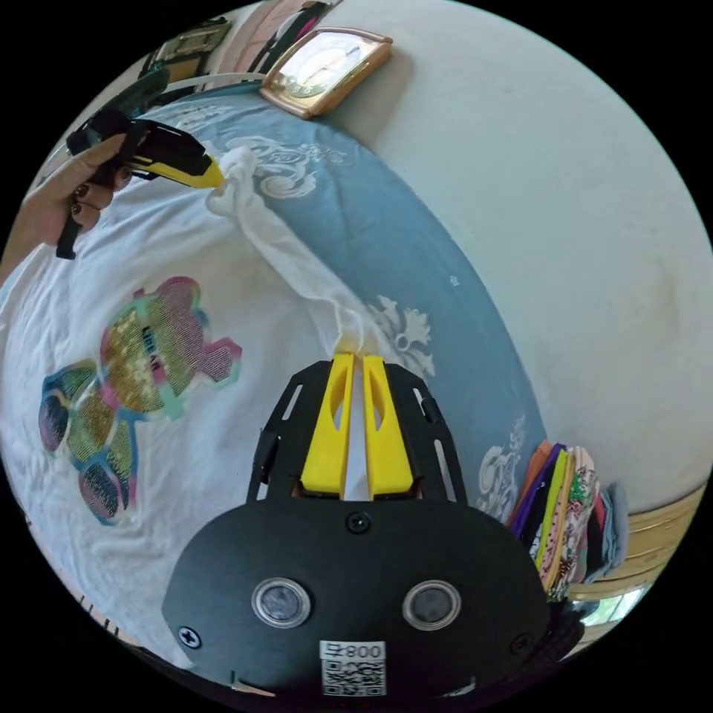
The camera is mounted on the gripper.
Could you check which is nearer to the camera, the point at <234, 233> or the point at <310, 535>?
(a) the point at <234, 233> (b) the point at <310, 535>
b
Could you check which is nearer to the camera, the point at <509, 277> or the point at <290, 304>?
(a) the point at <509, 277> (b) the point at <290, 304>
b
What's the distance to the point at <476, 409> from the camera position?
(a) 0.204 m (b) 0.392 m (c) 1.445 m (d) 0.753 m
b
